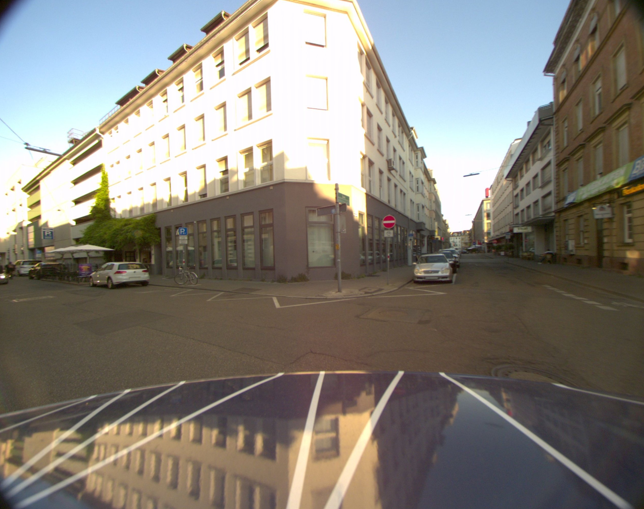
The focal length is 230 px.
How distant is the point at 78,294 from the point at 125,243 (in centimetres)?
820

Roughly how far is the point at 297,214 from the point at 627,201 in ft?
53.0

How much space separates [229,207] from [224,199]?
2.24ft

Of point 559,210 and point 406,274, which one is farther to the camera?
point 559,210

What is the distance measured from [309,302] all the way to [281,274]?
13.2 feet

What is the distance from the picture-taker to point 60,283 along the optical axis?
17.3 metres

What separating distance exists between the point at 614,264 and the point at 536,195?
16391mm

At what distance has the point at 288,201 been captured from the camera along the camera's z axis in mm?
11721

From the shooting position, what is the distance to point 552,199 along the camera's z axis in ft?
67.2

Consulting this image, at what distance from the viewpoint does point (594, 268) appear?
47.6 ft

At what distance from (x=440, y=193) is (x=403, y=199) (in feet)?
164

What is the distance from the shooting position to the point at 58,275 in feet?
61.0

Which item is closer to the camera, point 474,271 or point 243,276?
point 243,276

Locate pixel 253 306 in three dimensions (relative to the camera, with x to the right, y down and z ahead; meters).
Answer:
(-2.25, 1.72, 7.65)

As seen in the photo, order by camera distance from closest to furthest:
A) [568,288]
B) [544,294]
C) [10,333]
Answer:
[10,333]
[544,294]
[568,288]

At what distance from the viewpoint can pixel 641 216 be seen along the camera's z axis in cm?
1039

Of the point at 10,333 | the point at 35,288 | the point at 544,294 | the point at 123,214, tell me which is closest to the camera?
the point at 10,333

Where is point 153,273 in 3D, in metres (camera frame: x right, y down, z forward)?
(-13.71, 1.58, 19.00)

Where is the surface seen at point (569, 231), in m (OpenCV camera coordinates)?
(18.69, -1.75, 17.53)

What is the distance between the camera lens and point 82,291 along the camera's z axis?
41.9 feet

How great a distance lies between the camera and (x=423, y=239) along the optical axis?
127 feet

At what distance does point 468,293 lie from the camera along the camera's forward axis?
345 inches

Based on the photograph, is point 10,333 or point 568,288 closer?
point 10,333
